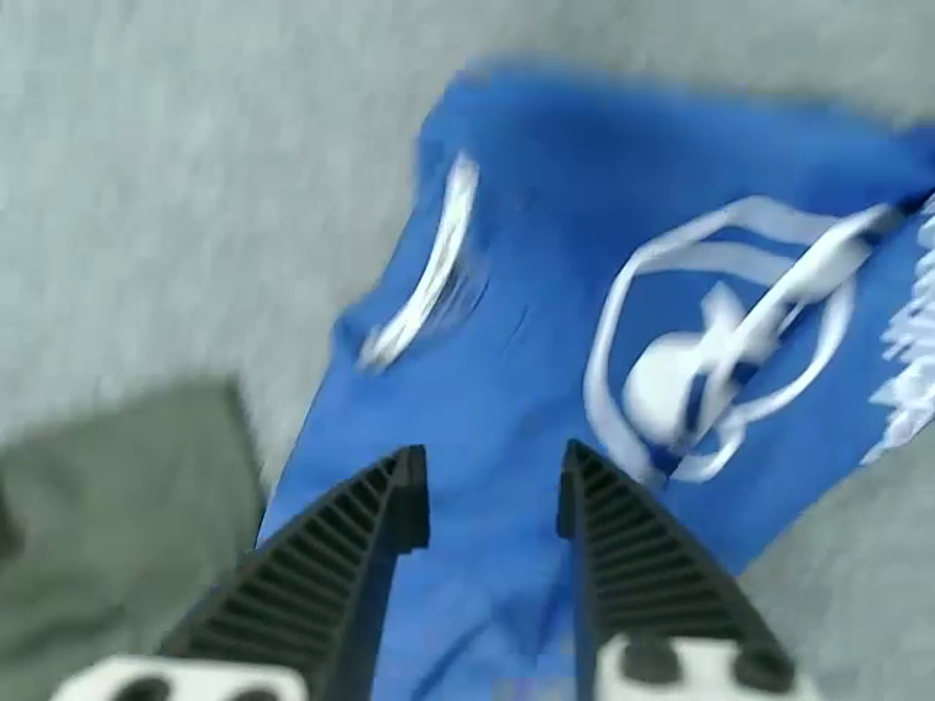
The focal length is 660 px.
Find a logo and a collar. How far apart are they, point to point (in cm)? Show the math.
Logo: pixel (716, 351), depth ≈ 21.4 cm
Collar: pixel (431, 272), depth ≈ 22.3 cm
Offset across the image ≈ 9.5 cm
Depth offset = 22.3 − 21.4 = 0.9 cm
Total distance = √(offset across the image² + depth offset²) = √(9.5² + 0.9²) = 9.5 cm
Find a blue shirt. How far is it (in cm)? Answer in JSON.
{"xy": [497, 351], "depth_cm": 22.5}
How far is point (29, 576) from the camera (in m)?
0.246
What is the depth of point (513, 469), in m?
0.226
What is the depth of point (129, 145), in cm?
23.0
